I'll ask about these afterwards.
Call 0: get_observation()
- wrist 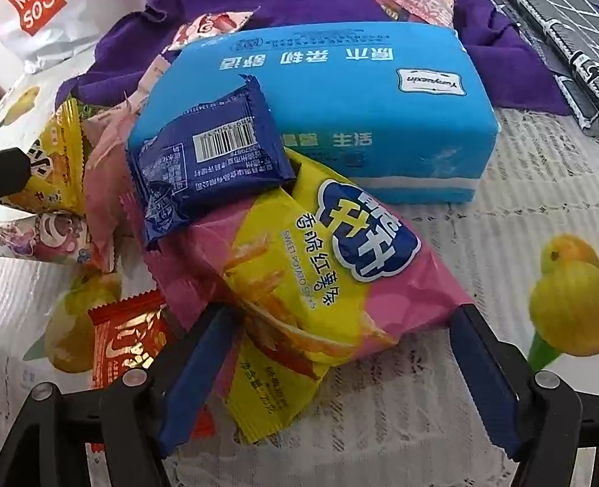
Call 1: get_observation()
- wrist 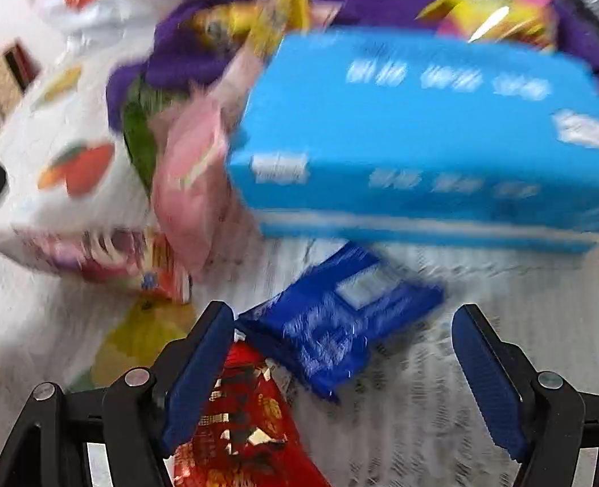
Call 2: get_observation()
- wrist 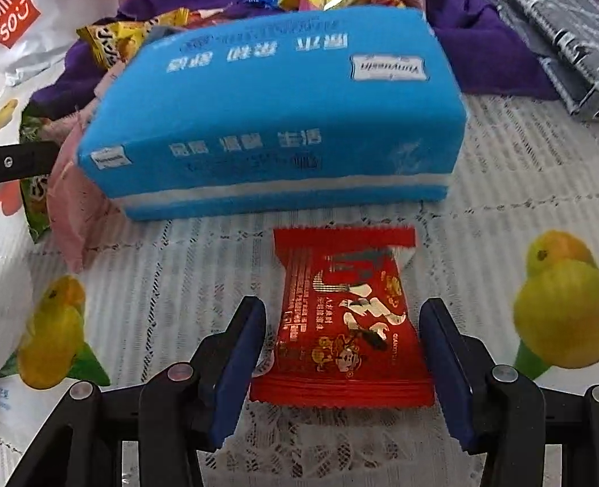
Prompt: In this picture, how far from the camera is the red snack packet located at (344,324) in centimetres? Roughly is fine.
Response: 11

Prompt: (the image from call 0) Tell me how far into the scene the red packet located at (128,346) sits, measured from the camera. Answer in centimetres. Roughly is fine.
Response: 12

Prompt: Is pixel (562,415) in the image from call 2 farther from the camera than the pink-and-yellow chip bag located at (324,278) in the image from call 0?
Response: No

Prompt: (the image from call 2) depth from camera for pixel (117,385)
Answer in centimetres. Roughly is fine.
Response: 13

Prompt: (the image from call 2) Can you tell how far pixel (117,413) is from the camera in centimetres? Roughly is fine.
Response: 7

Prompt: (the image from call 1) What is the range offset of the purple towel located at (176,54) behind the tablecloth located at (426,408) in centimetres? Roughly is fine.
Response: 11

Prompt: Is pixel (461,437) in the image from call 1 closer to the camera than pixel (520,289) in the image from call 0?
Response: Yes

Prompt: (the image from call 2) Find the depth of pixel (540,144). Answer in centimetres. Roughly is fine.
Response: 15

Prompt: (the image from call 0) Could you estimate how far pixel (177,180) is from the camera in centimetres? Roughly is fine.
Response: 11

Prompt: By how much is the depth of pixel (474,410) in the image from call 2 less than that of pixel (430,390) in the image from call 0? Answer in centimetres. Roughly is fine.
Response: 5

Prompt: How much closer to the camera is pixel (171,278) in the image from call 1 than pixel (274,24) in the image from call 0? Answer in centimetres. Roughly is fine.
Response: 12

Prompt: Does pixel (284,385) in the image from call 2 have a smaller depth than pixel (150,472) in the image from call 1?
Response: No

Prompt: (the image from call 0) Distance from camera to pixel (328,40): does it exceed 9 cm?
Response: Yes

